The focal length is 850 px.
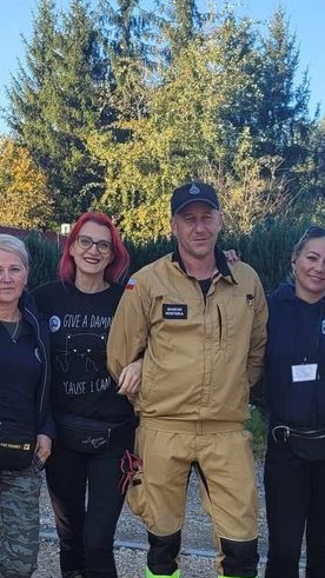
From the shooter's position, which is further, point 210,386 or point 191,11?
point 191,11

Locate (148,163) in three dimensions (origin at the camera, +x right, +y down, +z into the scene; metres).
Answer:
(-0.44, -3.97, 28.62)

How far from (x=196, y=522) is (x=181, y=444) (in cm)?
353

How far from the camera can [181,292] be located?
3743 mm

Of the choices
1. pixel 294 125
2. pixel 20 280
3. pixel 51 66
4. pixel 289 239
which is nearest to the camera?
pixel 20 280

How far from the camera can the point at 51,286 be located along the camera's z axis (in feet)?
13.0

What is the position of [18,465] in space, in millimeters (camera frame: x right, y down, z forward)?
(-619, 753, 3564)

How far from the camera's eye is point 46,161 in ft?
123

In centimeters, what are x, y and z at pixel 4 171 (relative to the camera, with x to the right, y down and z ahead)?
(-683, -494, 3796)

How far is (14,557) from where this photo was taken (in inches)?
141

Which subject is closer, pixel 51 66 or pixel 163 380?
pixel 163 380

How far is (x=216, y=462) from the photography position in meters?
3.66

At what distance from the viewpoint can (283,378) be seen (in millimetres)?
3839

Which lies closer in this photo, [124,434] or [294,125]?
[124,434]

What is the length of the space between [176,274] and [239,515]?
109 cm

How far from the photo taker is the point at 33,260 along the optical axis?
12352mm

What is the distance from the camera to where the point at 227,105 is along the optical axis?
2686 centimetres

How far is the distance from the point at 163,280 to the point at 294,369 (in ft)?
2.35

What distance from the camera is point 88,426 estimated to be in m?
3.74

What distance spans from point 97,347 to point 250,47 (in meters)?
25.7

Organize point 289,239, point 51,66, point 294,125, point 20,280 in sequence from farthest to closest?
point 51,66
point 294,125
point 289,239
point 20,280

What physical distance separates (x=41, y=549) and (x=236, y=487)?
2862 mm

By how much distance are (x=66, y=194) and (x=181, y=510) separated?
33289mm
